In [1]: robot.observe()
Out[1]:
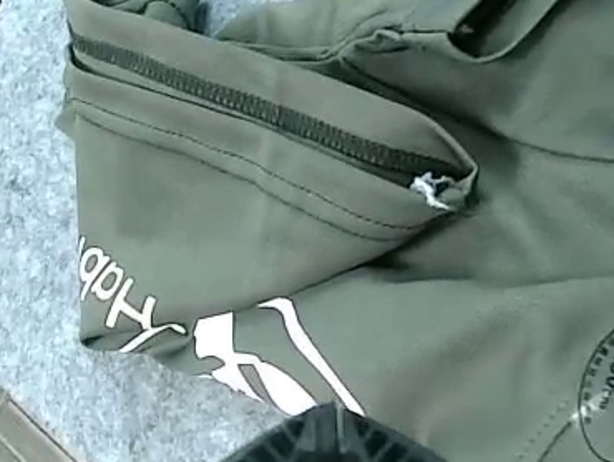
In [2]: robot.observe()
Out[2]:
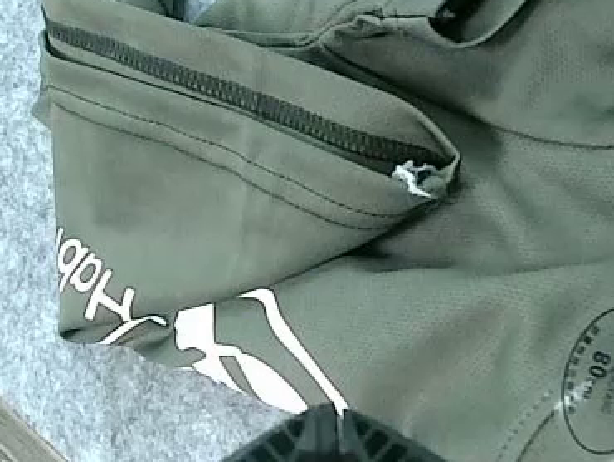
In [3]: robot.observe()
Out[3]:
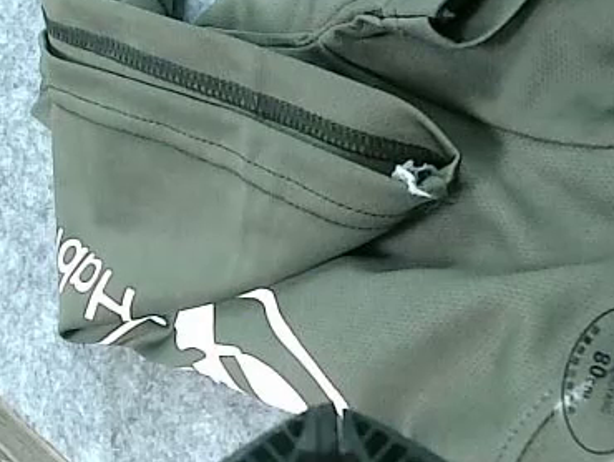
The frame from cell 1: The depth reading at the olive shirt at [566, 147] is 197 millimeters.
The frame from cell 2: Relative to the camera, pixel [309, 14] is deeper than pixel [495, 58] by 40 millimeters.
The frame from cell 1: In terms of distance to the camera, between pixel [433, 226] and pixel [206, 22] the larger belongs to pixel [206, 22].
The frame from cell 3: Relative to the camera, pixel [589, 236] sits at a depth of 184 millimeters.
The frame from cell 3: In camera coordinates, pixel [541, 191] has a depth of 194 millimeters.
